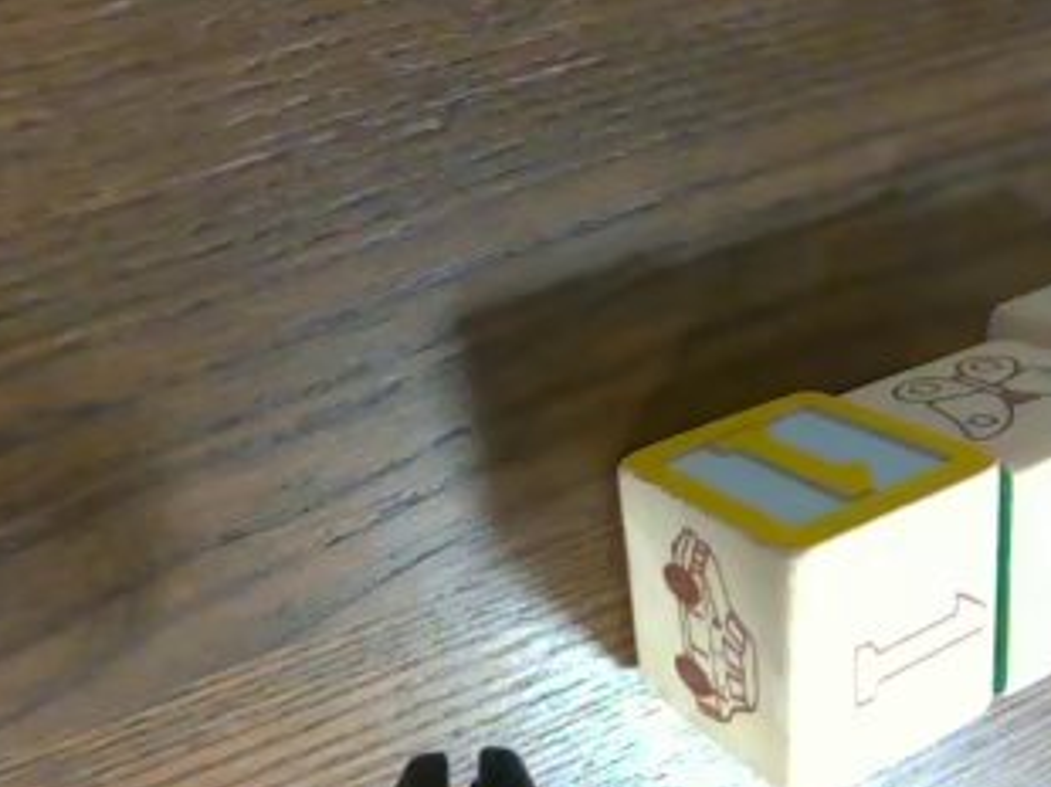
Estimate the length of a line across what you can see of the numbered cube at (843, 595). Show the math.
Real size ≈ 3.9 cm
Opposite edges: (632, 595), (995, 595)
Size in the image = 995 - 632 = 363 px
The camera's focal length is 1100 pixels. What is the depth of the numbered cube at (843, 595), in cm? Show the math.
Depth = focal length * real size / size in the image = 1100 * 3.9 / 363 = 11.8 cm
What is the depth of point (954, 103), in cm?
13.7
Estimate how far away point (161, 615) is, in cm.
10.9
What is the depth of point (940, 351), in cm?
14.7
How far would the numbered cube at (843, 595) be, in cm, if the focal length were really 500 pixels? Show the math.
Depth = focal length * real size / size in the image = 500 * 3.9 / 363 = 5.4 cm
